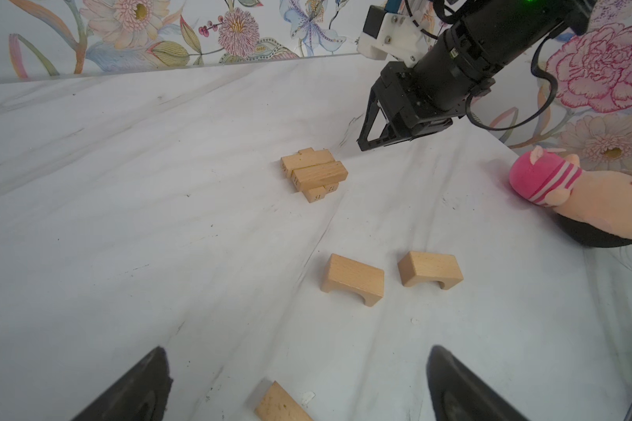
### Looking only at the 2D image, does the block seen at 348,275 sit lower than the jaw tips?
No

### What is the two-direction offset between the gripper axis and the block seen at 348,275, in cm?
Right: 5.3 cm and down: 8.8 cm

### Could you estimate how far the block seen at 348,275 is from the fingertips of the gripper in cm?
Approximately 18.5 cm

